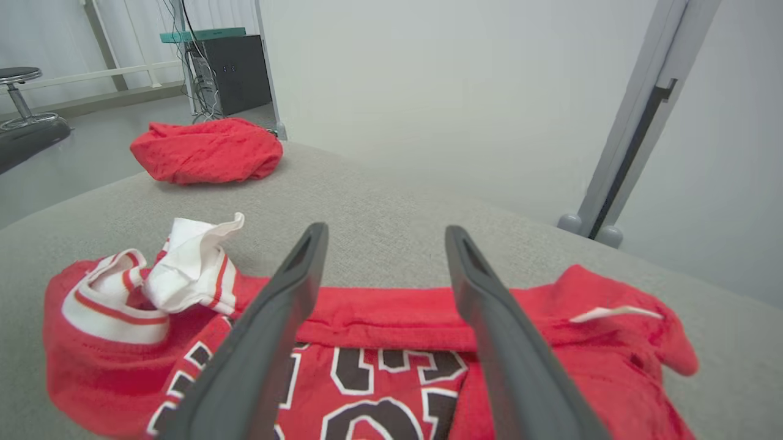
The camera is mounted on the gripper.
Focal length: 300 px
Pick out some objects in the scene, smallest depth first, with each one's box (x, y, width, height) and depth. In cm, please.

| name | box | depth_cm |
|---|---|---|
| red sports jersey | [43, 250, 654, 189] | 17.0 |
| folded red cloth | [130, 118, 153, 67] | 39.1 |
| black computer tower | [190, 35, 82, 81] | 184.5 |

